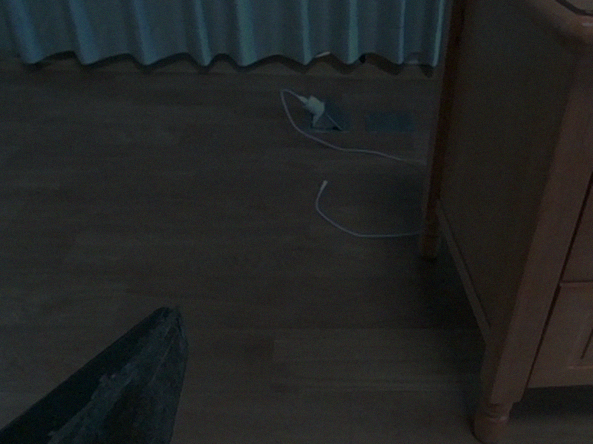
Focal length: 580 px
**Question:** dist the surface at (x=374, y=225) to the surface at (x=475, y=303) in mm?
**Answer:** 391

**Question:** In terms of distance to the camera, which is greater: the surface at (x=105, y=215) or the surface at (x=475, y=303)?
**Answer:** surface at (x=105, y=215)

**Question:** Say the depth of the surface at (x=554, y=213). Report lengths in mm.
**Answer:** 455

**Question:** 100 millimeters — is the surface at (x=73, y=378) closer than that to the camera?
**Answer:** Yep

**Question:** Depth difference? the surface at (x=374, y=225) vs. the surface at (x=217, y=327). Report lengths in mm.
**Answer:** 202

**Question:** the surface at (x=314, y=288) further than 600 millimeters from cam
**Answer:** Yep

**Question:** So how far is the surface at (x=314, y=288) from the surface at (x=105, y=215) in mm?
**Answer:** 441

